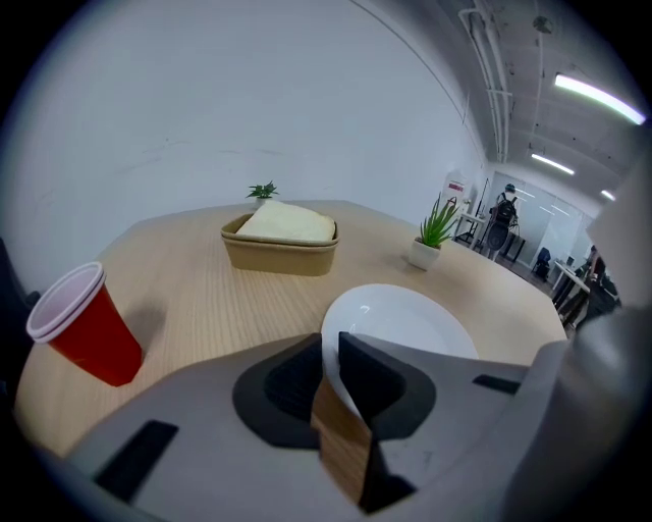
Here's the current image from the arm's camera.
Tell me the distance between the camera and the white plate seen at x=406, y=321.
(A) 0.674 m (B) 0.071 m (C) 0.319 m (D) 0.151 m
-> (D) 0.151 m
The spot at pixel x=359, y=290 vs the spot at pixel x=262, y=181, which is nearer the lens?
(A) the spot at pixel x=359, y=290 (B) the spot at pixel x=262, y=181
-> (A) the spot at pixel x=359, y=290
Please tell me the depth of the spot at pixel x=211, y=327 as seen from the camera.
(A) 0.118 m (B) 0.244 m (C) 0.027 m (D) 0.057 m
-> (A) 0.118 m
